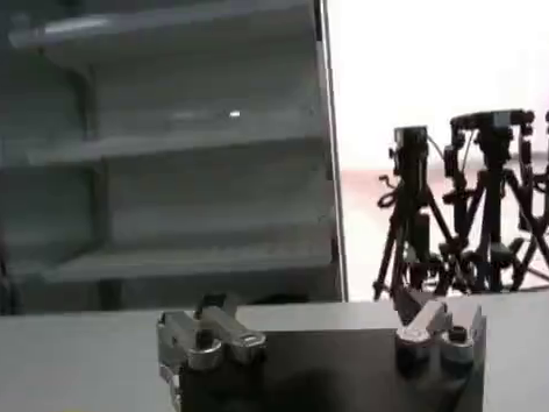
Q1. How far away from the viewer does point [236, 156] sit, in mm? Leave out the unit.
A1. 1413

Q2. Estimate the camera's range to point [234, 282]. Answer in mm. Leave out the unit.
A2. 1445

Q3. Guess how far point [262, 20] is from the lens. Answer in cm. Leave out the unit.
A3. 113.2

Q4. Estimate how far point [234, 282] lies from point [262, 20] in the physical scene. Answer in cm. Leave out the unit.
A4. 89.7

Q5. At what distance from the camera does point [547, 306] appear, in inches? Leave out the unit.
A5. 19.6

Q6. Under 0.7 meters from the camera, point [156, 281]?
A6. no

